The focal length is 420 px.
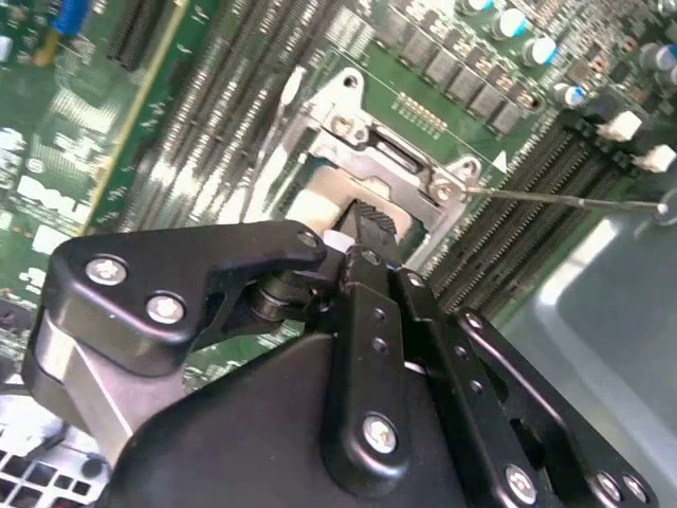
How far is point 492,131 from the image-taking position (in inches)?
6.29

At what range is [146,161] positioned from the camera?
0.15m

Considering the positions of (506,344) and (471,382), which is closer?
(471,382)

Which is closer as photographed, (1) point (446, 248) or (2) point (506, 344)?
(2) point (506, 344)

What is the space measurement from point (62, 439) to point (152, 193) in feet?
0.55

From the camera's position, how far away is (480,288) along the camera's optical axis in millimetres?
187

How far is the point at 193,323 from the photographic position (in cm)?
7.1

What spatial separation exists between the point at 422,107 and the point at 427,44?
0.86 inches

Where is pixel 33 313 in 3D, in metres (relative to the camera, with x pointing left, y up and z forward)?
(0.134, -0.028, 0.183)

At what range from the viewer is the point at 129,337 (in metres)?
0.07

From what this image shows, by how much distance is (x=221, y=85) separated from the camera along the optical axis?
0.480 ft

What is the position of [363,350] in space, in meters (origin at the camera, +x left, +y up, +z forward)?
(-0.005, -0.019, 0.081)

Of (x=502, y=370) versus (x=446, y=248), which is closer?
(x=502, y=370)

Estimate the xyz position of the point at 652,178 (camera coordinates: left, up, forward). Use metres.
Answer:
(-0.128, 0.029, 0.168)

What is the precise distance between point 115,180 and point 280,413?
105 millimetres

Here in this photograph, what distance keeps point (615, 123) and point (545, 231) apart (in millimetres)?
50

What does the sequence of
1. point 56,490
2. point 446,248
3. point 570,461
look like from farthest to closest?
point 56,490 → point 446,248 → point 570,461

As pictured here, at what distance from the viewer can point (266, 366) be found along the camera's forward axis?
0.248ft

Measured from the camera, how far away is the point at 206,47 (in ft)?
0.46

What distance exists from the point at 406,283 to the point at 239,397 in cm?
7.1

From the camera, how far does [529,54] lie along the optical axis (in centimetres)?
14.4

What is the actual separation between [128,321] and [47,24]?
0.376ft

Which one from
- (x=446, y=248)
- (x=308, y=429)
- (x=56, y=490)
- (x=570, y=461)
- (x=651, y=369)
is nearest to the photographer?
(x=308, y=429)
